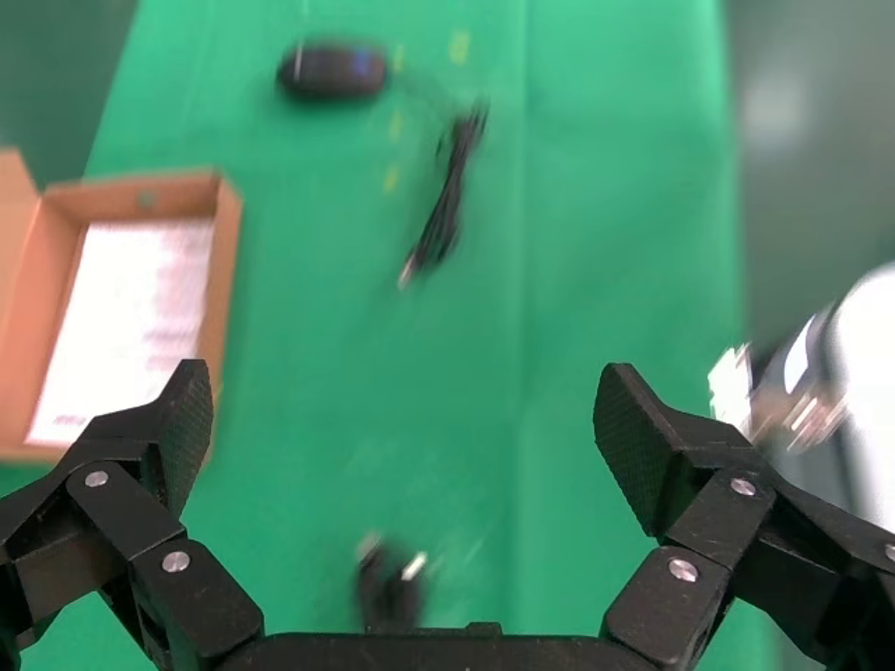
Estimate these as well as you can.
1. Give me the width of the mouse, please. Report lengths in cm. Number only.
5.1
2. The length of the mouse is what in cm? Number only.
9.8
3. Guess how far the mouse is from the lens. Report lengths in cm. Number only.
54.1
